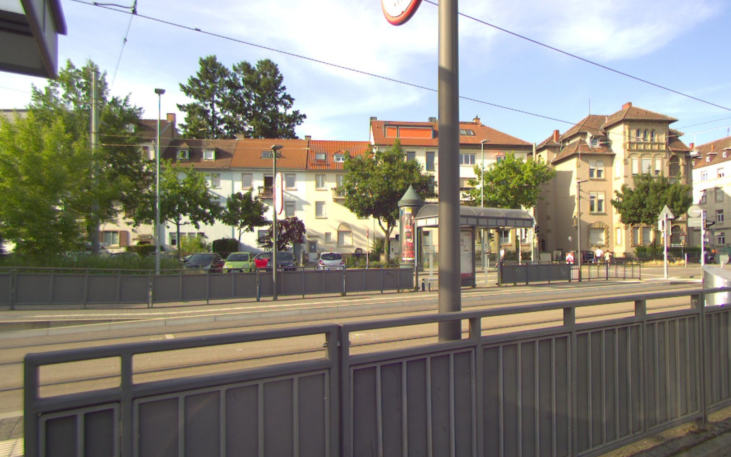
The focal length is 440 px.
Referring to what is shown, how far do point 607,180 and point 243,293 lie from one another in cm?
5085

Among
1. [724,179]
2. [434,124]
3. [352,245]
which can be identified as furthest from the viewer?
[724,179]

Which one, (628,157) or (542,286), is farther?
(628,157)

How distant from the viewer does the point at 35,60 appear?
2.63 meters

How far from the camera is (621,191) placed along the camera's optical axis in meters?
43.6

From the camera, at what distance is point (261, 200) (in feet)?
133

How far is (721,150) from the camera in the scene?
67003 mm

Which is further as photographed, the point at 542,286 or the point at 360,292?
the point at 542,286

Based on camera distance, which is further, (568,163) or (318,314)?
(568,163)

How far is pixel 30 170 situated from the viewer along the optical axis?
2011cm

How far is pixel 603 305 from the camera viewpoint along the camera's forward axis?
11.5 meters

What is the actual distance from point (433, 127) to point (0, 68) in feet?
8.17

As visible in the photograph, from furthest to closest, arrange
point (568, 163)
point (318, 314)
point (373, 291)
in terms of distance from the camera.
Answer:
point (568, 163), point (373, 291), point (318, 314)

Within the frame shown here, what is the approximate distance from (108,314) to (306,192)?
40.2 metres

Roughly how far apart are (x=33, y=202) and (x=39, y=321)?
14.6 m

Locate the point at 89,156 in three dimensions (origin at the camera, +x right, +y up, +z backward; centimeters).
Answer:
(-1316, 326, -2181)

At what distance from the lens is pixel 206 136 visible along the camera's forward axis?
53.0 m

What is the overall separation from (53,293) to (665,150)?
193 ft

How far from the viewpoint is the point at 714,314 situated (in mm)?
3190

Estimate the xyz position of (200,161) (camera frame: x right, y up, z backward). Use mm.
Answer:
(-17653, 6867, -48441)

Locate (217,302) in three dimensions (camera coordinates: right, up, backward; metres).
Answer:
(-4.01, -1.94, -12.17)

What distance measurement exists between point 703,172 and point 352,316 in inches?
3184

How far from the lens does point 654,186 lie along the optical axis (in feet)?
140
